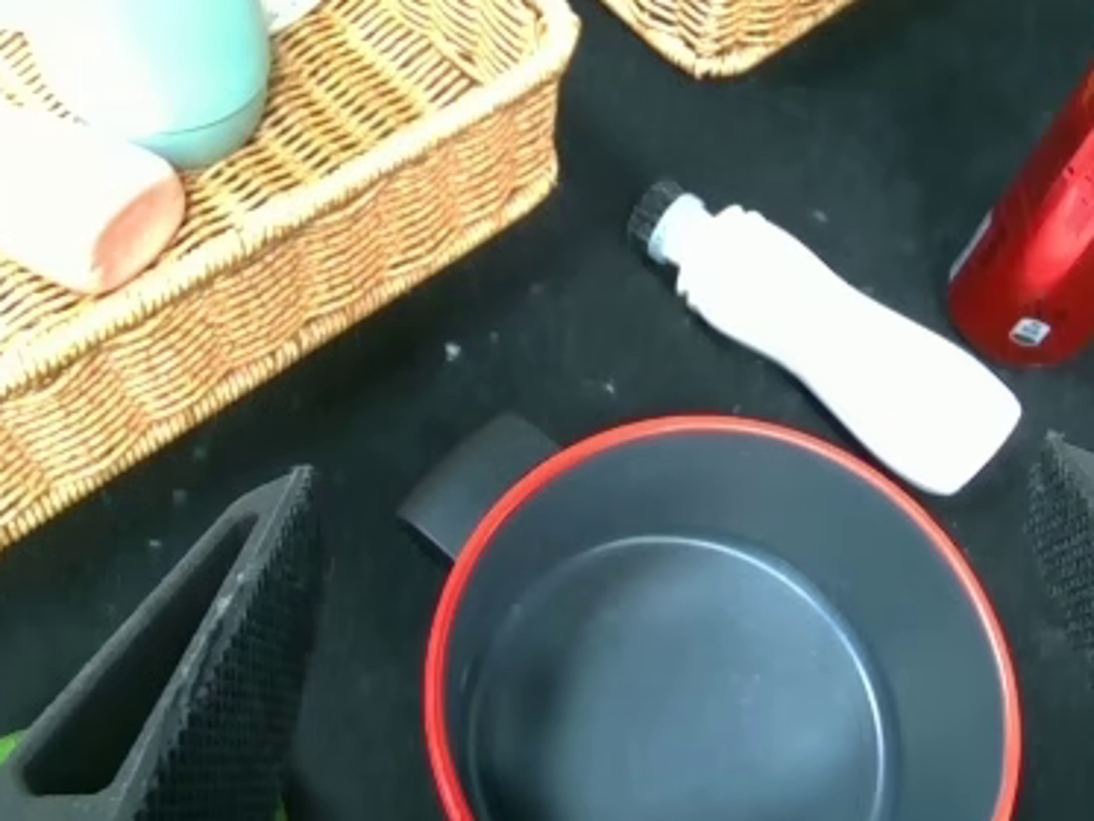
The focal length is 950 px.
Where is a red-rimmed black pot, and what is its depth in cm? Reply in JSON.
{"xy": [720, 681], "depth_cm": 29.8}
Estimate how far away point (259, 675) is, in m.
0.096
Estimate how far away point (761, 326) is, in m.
0.327
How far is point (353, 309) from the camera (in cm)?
33.0
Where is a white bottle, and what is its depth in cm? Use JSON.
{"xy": [922, 403], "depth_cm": 31.1}
